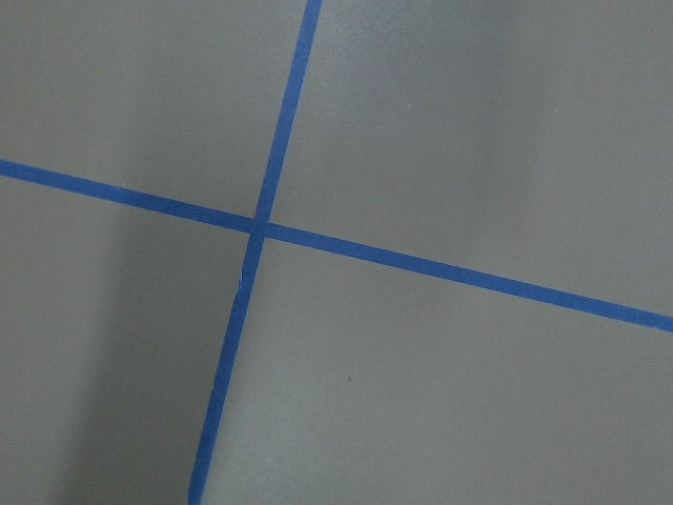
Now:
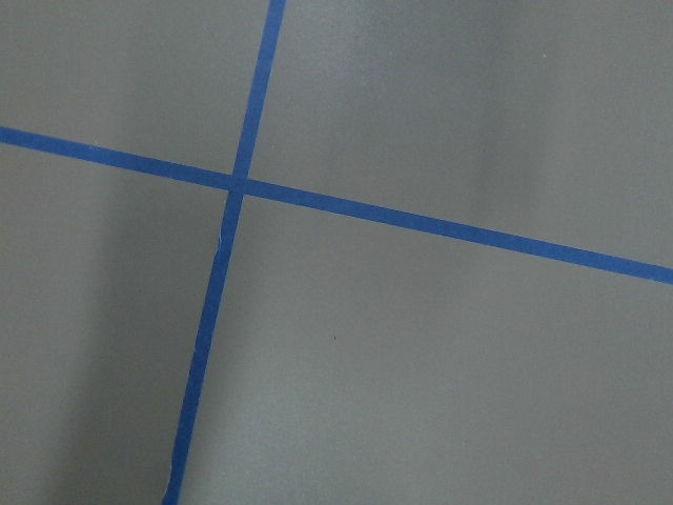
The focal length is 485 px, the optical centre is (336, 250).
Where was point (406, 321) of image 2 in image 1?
[418, 363]
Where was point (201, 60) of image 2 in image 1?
[227, 107]
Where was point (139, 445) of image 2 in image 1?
[156, 480]
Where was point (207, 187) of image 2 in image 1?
[229, 230]
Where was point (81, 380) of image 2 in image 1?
[101, 415]
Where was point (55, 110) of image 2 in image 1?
[83, 152]
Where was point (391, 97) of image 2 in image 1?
[408, 147]
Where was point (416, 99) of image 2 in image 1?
[432, 150]
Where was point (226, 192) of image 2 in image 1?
[248, 234]
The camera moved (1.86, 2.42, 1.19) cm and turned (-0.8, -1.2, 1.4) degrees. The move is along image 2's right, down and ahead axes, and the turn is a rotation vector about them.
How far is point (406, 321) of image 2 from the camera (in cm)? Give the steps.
Match in image 1: (418, 363)
Lens distortion: small
Without the rotation = (418, 363) rotated by (0.8, 1.2, -1.4) degrees = (431, 354)
Parallax in y = 354 - 321 = 33 px
Pixels from centre = 354 - 250 = 104 px
Depth = (focal length * move down - pixels from centre * move ahead) / parallax = (485 * 2.42 - 104 * 1.19) / 33 = (1173.7 - 123.76) / 33 = 1049.94 / 33 = 31.8 cm
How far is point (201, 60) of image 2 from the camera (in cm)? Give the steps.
Match in image 1: (227, 107)
Lens distortion: small
Without the rotation = (227, 107) rotated by (0.8, 1.2, -1.4) degrees = (234, 103)
Parallax in y = 103 - 60 = 43 px
Pixels from centre = 103 - 250 = -147 px
Depth = (focal length * move down - pixels from centre * move ahead) / parallax = (485 * 2.42 - (-147) * 1.19) / 43 = (1173.7 - (-174.93)) / 43 = 1348.63 / 43 = 31.4 cm
